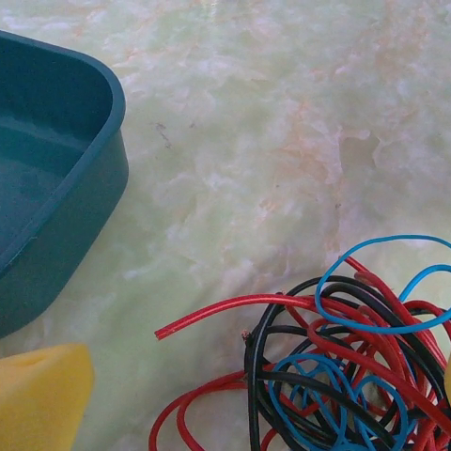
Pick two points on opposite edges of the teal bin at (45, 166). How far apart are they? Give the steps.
Actual span ≈ 14.6 cm
Edge pixels: (45, 44), (45, 308)
Span in pixels = 308 − 44 = 264 px
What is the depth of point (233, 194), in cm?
24.3
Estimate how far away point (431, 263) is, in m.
0.227
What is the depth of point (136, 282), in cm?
20.8
